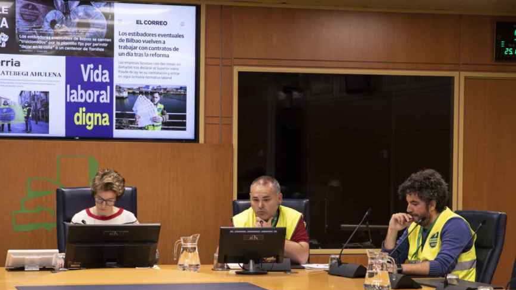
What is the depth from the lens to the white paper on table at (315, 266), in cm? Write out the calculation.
Opposite edges: (301, 265), (329, 266)
Physical size across the view ≈ 16.7 cm
Size in pixels = √((329 - 301)² + (266 - 265)²) = 28 px
Focal length ≈ 760 px
Depth = focal length · physical size / size in pixels = 760 · 16.7 / 28 = 453.3 cm
